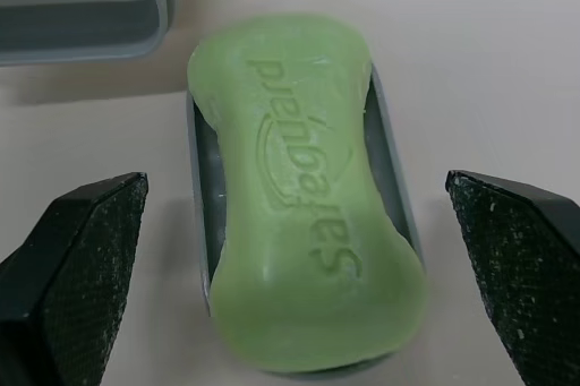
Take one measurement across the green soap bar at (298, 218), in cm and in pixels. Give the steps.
Actual span ≈ 8.9 cm
Endpoints: (250, 21), (335, 366)
Apparent span = √((335 − 250)² + (366 − 21)²) = 355 px
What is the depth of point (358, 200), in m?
0.101
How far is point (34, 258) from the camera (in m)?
0.063
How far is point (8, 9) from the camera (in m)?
0.126
